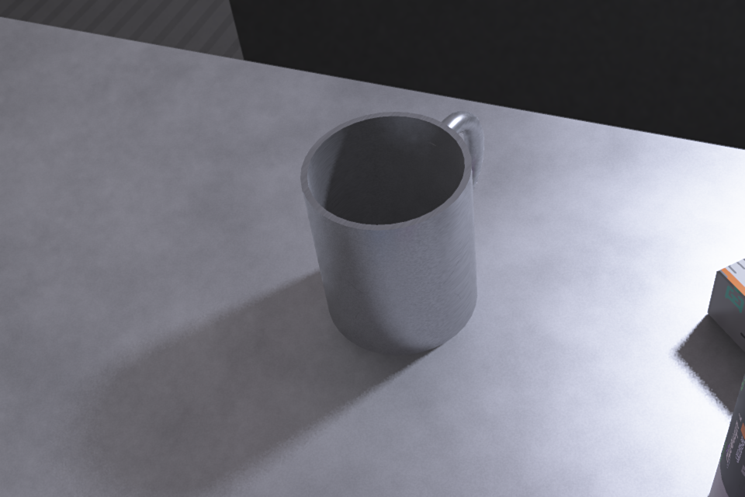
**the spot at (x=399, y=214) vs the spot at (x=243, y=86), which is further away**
spot at (x=243, y=86)

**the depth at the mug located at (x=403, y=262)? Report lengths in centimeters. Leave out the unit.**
41.5

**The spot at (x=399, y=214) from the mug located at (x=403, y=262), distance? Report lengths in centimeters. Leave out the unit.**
8.3

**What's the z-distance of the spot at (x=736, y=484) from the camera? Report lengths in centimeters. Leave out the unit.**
34.5

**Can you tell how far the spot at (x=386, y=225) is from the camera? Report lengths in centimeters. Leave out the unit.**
40.1

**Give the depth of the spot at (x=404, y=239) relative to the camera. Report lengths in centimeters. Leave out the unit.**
40.5

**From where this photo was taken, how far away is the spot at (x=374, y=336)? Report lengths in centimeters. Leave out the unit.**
45.6

